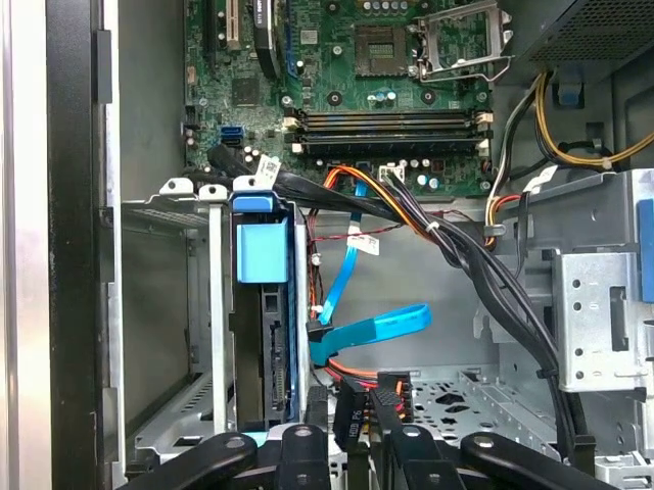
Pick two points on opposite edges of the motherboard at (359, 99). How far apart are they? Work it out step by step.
Physical span: about 24.3 cm
Opposite edges: (186, 99), (489, 99)
Span in pixels = 489 - 186 = 303 px
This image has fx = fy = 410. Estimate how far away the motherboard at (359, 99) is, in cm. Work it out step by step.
Depth = focal length * physical span / span in pixels = 410 * 24.3 / 303 = 32.9 cm
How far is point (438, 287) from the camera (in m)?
0.338
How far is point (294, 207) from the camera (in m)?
0.194
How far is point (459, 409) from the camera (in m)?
0.266
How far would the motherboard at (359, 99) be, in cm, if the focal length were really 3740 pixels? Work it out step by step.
Depth = focal length * physical span / span in pixels = 3740 * 24.3 / 303 = 299.9 cm
